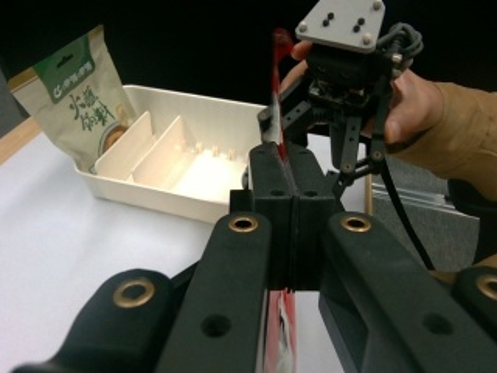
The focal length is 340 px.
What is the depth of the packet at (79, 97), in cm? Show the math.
Physical size: about 12.1 cm
Opposite edges: (53, 53), (109, 146)
Apparent size = sqrt((109 - 53)^2 + (146 - 53)^2) = 109 px
Depth = focal length * physical size / apparent size = 340 * 12.1 / 109 = 37.7 cm
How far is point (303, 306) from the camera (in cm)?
33.6
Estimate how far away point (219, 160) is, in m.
0.493
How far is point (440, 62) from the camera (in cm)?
79.8
